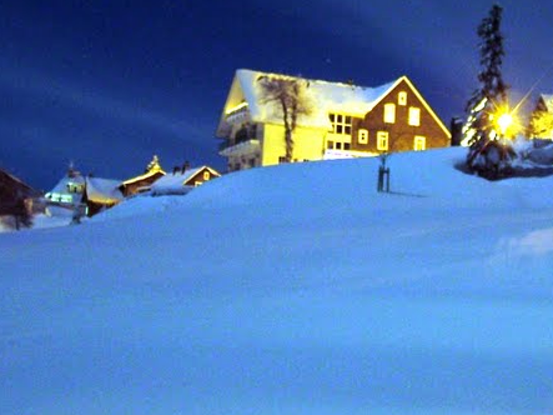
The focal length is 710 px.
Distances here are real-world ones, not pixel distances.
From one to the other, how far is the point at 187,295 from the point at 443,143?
58.0 m

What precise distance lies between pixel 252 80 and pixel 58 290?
178 feet

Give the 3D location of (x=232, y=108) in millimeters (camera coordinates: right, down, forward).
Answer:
(-4018, -9418, 66965)

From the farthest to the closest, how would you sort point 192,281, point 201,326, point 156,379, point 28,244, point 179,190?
point 179,190
point 28,244
point 192,281
point 201,326
point 156,379

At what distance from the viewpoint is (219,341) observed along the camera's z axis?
6.07m

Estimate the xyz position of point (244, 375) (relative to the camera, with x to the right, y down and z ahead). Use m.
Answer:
(-0.20, 1.11, 5.07)

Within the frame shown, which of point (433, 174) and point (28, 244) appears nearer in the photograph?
point (28, 244)

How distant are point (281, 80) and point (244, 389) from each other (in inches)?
2238

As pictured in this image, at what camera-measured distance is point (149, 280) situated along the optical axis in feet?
33.4

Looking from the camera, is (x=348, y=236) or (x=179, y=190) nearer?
(x=348, y=236)

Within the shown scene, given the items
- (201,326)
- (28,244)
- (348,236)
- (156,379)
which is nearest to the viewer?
(156,379)

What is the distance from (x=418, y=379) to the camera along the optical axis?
4726 millimetres

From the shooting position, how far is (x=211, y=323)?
6.83 meters

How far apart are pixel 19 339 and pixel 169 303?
1.75m

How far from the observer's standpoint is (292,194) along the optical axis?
2759 centimetres

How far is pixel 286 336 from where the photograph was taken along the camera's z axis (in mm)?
6098

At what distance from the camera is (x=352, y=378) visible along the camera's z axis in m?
4.86

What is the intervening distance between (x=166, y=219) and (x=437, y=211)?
7.90 meters

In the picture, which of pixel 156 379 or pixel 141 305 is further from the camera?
pixel 141 305

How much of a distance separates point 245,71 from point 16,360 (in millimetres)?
59116

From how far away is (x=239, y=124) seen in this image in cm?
6473

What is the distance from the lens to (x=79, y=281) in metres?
10.6

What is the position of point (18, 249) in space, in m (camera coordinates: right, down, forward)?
(-5.63, 0.83, 16.69)
